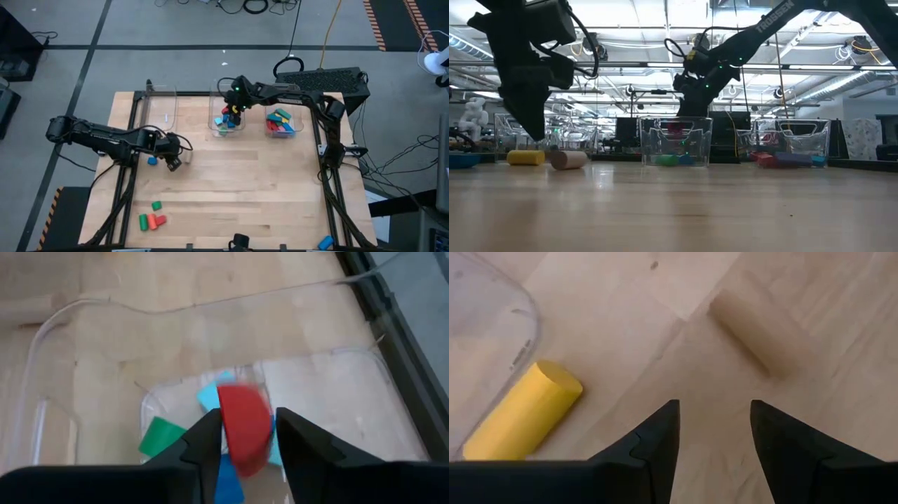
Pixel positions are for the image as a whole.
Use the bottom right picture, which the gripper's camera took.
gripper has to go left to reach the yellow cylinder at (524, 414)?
yes
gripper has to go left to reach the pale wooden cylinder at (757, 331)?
no
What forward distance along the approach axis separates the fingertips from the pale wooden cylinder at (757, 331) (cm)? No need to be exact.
6 centimetres
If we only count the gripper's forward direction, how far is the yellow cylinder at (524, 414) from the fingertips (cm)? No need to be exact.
1 centimetre
